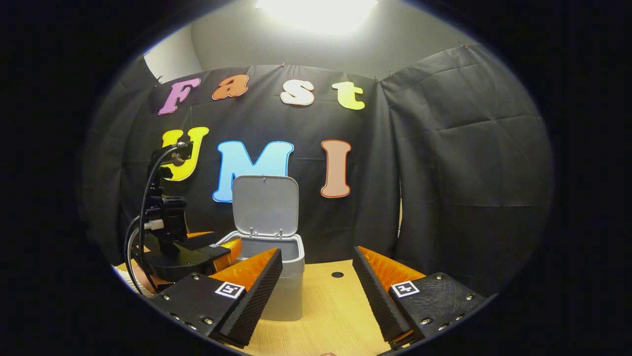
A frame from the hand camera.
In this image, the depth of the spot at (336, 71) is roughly 82.6 centimetres.
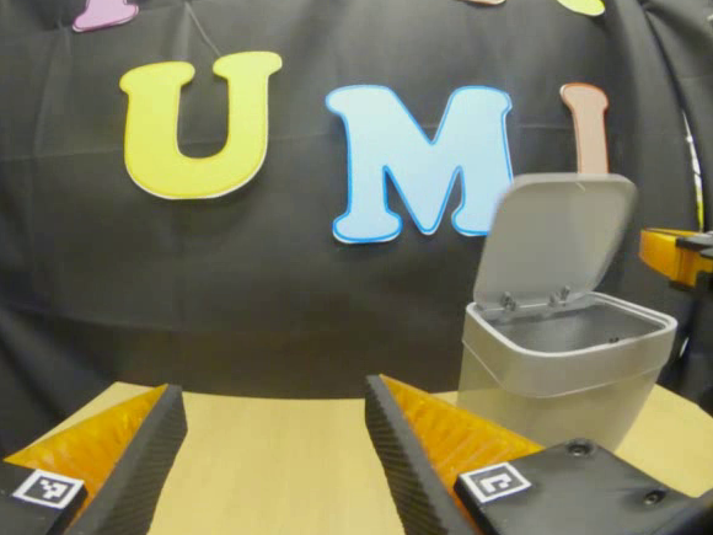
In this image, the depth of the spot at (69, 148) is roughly 65.8 centimetres.
